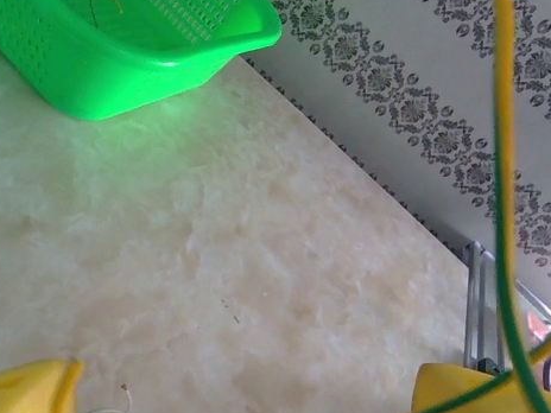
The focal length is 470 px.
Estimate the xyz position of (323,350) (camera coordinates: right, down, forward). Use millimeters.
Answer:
(37, 112, 364)

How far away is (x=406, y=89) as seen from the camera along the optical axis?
2.003ft

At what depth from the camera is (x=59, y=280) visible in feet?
0.87

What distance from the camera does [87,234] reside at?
29.7 cm

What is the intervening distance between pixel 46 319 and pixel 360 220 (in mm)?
350

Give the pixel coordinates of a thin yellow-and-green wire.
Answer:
(502, 164)

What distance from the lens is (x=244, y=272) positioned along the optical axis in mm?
363

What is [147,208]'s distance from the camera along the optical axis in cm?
34.2

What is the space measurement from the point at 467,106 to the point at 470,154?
6.4 cm

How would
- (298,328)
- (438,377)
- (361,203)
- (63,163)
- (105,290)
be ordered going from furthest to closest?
(361,203) > (298,328) > (63,163) > (105,290) > (438,377)

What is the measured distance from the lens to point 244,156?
45.8 cm

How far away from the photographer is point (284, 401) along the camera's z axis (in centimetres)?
31.3

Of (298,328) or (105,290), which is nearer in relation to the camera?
(105,290)

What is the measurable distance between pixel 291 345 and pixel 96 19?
0.35 metres

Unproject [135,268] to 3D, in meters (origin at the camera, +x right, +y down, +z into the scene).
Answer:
(-0.093, 0.041, 0.304)

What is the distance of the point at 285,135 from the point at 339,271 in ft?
0.57

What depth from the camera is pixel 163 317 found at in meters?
0.29

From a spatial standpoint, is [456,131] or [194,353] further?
[456,131]
